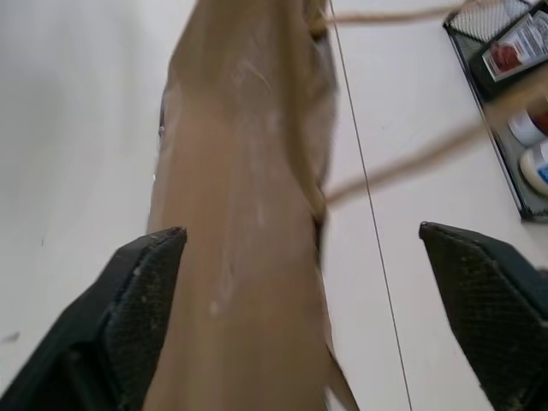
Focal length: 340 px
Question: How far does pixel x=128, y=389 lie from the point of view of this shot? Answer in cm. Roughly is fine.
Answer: Approximately 6 centimetres.

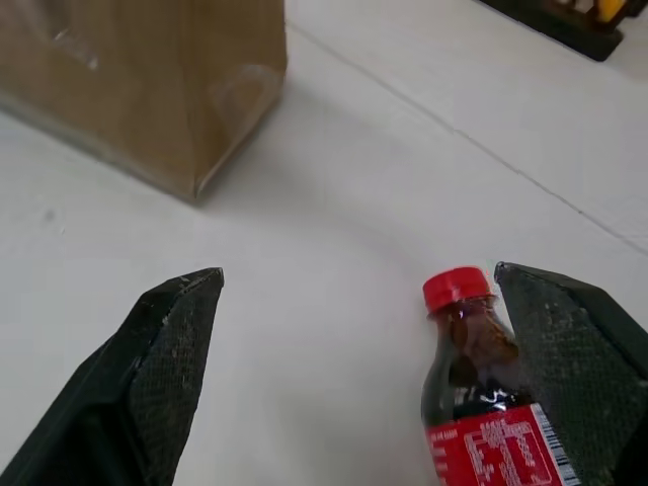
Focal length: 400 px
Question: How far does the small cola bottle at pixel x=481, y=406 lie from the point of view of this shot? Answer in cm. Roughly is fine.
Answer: Approximately 15 centimetres.

